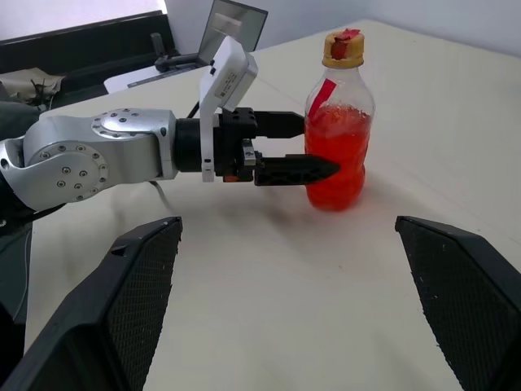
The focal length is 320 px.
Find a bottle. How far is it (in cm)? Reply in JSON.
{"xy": [340, 103], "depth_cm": 26.2}
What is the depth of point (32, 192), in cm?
24.4
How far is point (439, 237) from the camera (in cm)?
8.1
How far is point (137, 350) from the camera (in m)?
0.069
